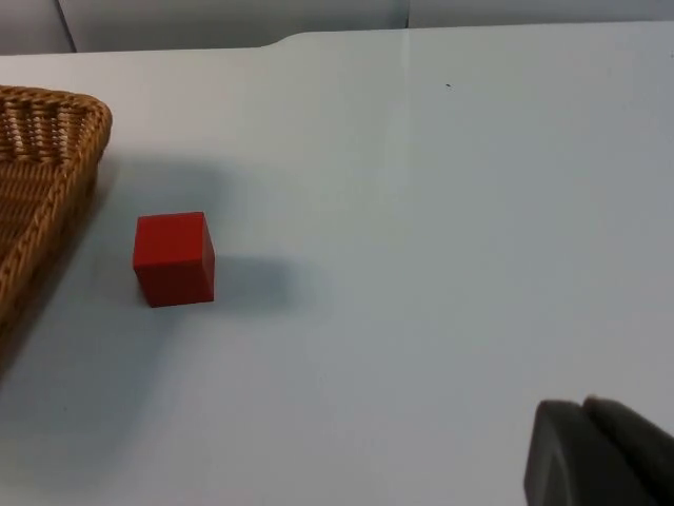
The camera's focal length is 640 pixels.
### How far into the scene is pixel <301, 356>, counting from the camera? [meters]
0.459 meters

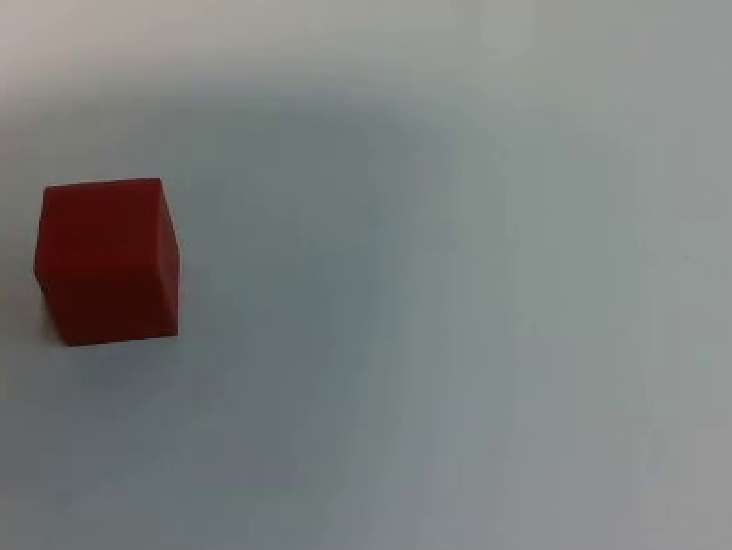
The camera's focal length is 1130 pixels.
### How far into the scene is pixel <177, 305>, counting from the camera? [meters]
0.505 meters

